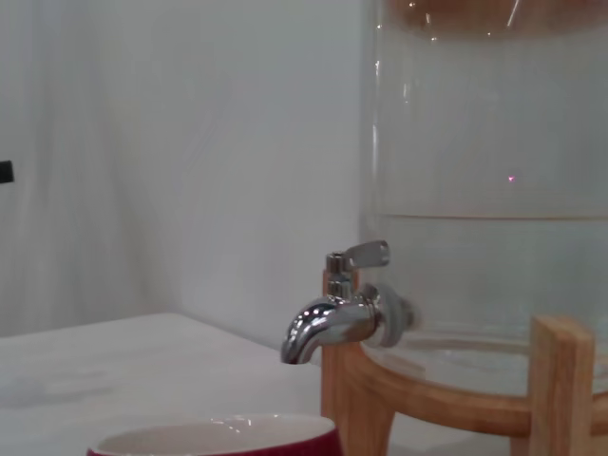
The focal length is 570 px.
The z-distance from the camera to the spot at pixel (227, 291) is 74 centimeters.
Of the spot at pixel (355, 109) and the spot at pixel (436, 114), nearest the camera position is the spot at pixel (436, 114).
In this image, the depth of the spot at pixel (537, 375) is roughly 24 centimeters.
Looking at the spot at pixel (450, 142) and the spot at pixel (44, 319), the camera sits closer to the spot at pixel (450, 142).
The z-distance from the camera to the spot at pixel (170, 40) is 81 centimeters.
